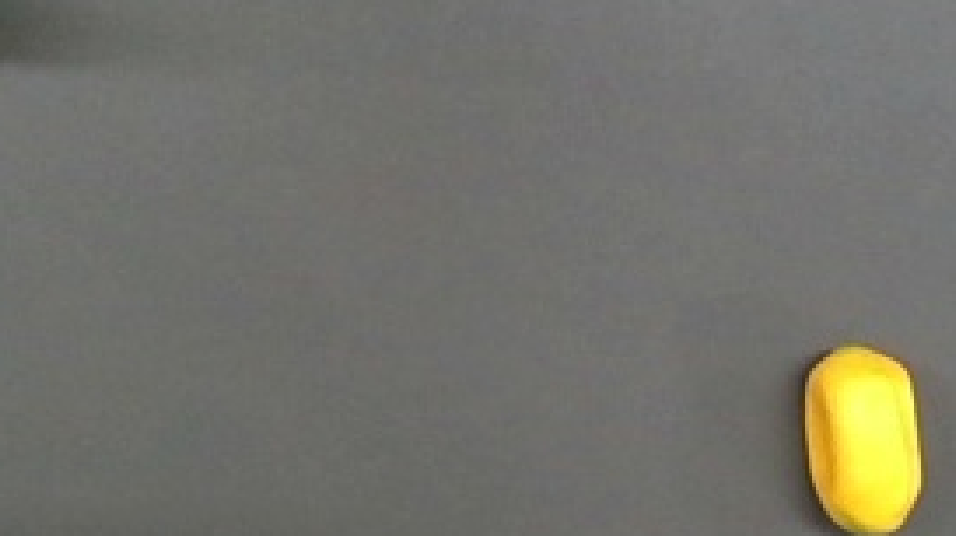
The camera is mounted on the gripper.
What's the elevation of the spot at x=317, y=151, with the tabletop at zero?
about 0 cm

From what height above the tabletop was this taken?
about 60 cm

